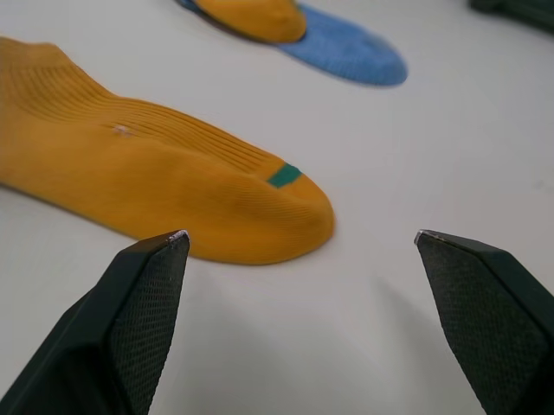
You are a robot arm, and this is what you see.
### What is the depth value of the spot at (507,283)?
around 66 mm

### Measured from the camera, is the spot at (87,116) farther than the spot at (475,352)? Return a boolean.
true

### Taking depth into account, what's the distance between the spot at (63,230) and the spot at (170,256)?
around 75 mm

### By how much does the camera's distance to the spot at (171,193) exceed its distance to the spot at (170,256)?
around 52 mm

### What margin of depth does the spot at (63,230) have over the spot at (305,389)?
around 26 mm

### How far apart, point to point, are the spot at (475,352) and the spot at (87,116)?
around 186 mm

